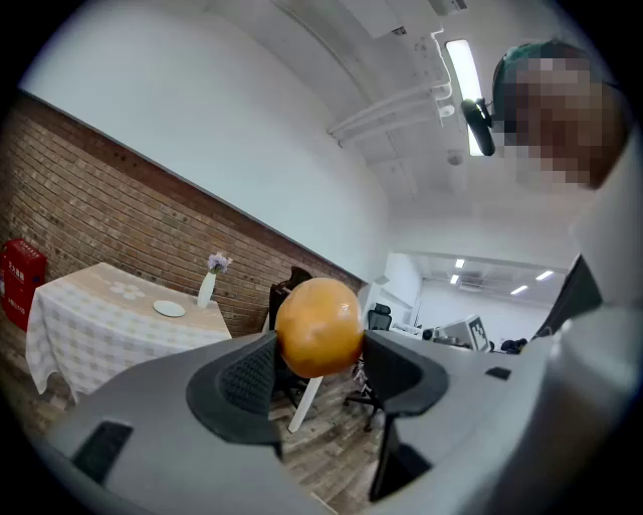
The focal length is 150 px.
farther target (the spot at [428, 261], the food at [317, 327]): spot at [428, 261]
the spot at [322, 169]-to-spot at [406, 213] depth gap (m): 1.06
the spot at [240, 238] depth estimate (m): 1.16
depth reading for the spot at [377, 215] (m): 2.47
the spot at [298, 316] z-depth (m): 0.09
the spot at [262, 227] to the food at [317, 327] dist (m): 1.35
